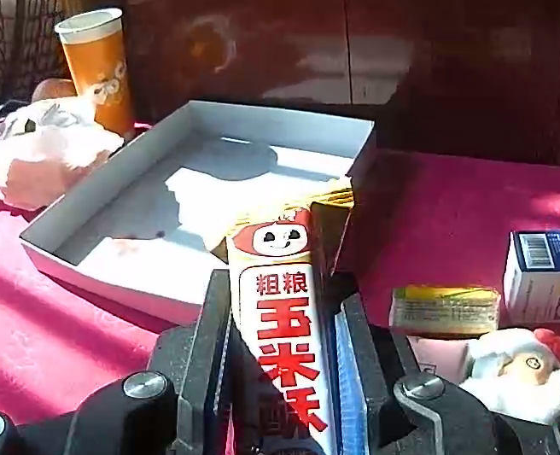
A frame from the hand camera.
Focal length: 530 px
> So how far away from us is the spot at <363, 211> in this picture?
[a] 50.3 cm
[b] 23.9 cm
[a] 50.3 cm
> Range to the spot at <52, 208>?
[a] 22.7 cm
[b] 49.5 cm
[b] 49.5 cm
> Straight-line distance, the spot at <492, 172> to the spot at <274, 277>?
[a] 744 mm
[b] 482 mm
[b] 482 mm
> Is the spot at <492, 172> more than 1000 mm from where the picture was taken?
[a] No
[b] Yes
[a] No
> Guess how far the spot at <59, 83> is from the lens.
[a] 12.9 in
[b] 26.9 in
[b] 26.9 in
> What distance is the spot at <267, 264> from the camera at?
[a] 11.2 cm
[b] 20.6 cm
[a] 11.2 cm
